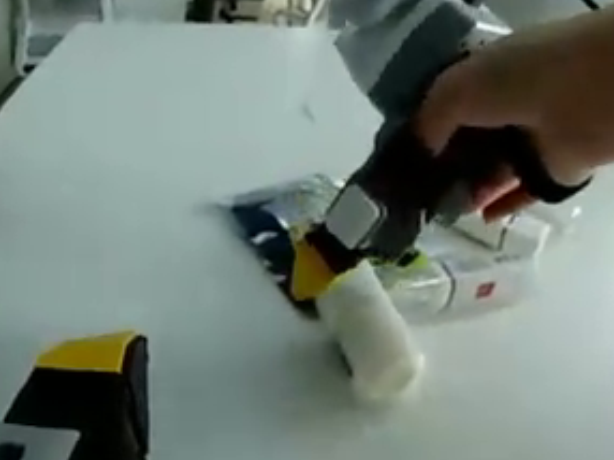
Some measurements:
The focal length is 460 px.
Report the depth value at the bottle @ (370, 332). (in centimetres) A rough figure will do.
Seen from the camera, the bottle @ (370, 332) lies at a depth of 26 centimetres.
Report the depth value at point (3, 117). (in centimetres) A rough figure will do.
Seen from the camera, point (3, 117) lies at a depth of 50 centimetres.
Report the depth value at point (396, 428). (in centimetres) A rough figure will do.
Seen from the camera, point (396, 428) lies at a depth of 24 centimetres.
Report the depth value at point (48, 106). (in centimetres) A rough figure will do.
Seen from the camera, point (48, 106) lies at a depth of 54 centimetres.
